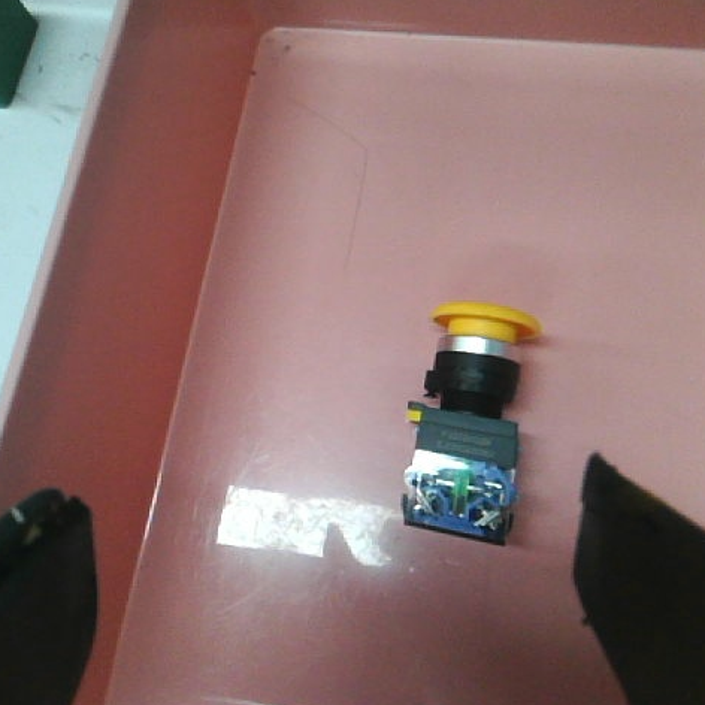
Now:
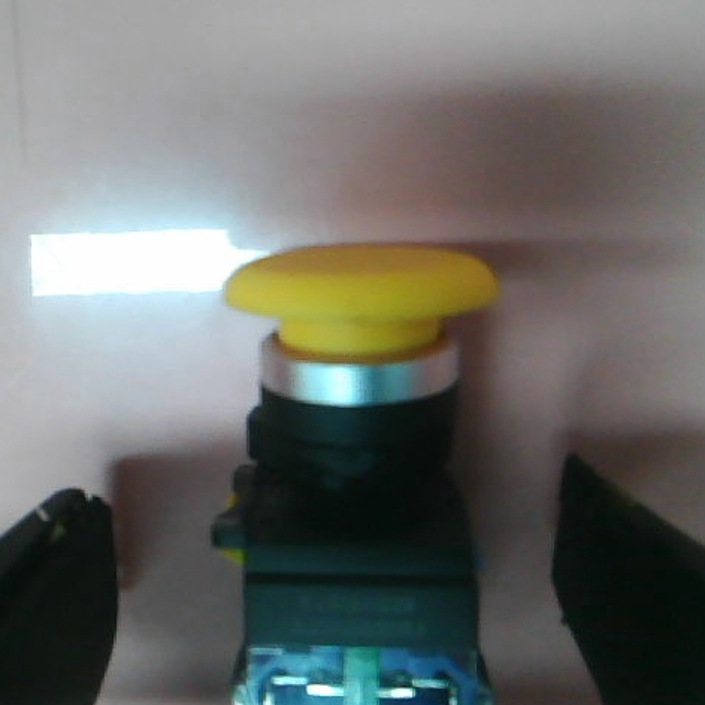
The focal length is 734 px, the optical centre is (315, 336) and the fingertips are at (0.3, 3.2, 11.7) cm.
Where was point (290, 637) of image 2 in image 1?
[435, 448]
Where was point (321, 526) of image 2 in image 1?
[455, 408]
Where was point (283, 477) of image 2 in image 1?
[440, 389]
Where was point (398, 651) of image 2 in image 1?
[480, 464]
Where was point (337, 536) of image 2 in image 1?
[461, 411]
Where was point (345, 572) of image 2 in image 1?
[463, 425]
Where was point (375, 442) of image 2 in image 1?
[486, 369]
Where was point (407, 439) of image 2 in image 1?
[498, 373]
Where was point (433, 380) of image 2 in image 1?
[512, 355]
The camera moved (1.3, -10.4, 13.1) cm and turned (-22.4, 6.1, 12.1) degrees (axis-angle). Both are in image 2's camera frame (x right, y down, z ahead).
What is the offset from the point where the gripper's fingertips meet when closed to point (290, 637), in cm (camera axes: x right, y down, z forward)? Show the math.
In image 1: (435, 448)
Lens distortion: small
Corrected for the turn = (435, 448) rotated by (22.4, -6.1, -12.1) degrees = (347, 139)
Parallax in y = 139 − 637 = -498 px
Pixels from centre = 139 − 336 = -197 px
Depth = (focal length × move down − pixels from centre × move ahead) / parallax = (734 × (-10.4) − (-197) × 13.1) / (-498) = (-7633.6 − (-2580.7)) / (-498) = -5052.9 / (-498) = 10.1 cm
Right of the camera = (x − centre x) × depth / focal length = (290 − 315) × 10.1 / 734 = -0.3 cm
Down from the camera = (y − centre y) × depth / focal length = (637 − 336) × 10.1 / 734 = 4.1 cm
From the fingertips = (right, down, depth) − fingertips = (-0.3, 4.1, 10.1) − (0.3, 3.2, 11.7) = (-0.6, 0.9, -1.6) cm
Would the fingertips close on that exact spot? yes
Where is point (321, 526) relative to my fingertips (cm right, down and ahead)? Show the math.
In image 1: (455, 408)
Lens distortion: small
Corrected for the turn = (455, 408) rotated by (22.4, -6.1, -12.1) degrees = (361, 93)
Parallax in y = 93 − 526 = -433 px
Pixels from centre = 93 − 336 = -243 px
Depth = (focal length × move down − pixels from centre × move ahead) / parallax = (734 × (-10.4) − (-243) × 13.1) / (-433) = (-7633.6 − (-3183.3)) / (-433) = -4450.3 / (-433) = 10.3 cm
Right of the camera = (x − centre x) × depth / focal length = (321 − 315) × 10.3 / 734 = 0.1 cm
Down from the camera = (y − centre y) × depth / focal length = (526 − 336) × 10.3 / 734 = 2.7 cm
From the fingertips = (right, down, depth) − fingertips = (0.1, 2.7, 10.3) − (0.3, 3.2, 11.7) = (-0.2, -0.5, -1.4) cm
Would the fingertips close on that exact spot? yes
